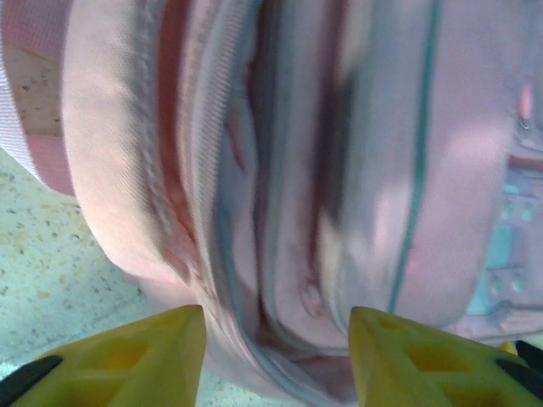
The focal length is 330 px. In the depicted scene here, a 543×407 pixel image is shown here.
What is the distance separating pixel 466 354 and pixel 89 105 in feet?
0.358

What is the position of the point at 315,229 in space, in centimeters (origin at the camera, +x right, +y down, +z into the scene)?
(2.0, 1.2, 15.5)

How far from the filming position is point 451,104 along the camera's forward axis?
0.574ft

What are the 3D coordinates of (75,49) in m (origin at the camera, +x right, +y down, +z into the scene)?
(-0.054, -0.042, 0.089)

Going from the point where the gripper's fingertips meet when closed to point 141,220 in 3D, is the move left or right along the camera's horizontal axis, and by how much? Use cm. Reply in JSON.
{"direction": "left", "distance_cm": 4.1}

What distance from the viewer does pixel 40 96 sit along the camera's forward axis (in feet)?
0.443

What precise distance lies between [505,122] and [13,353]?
290 mm

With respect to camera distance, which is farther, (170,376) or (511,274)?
(511,274)

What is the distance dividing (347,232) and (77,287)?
0.434ft

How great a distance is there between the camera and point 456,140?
0.599 ft

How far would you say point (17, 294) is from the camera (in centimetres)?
14.5

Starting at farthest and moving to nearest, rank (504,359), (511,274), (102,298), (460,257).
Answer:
(511,274)
(460,257)
(102,298)
(504,359)

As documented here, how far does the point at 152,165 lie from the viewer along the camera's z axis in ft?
0.313

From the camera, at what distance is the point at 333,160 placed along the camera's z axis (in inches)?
5.76

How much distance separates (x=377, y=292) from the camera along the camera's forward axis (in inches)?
6.76

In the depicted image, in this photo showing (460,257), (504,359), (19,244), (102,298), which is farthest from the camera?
(460,257)

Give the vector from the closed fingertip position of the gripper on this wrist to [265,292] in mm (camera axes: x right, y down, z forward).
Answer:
(-4, 7, 60)

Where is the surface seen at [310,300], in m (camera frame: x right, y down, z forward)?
(0.019, 0.049, 0.165)

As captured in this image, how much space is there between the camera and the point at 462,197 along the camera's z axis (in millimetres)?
195

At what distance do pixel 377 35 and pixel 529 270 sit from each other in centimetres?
25.4

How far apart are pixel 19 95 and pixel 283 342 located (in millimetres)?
164

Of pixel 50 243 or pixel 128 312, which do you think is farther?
pixel 128 312

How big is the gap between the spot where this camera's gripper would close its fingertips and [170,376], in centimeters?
3.4

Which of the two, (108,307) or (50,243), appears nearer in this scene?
(50,243)

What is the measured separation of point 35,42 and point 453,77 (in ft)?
0.638

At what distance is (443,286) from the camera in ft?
0.668

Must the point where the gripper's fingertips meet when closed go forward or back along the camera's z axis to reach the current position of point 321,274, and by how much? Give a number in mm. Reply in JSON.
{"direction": "forward", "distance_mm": 66}
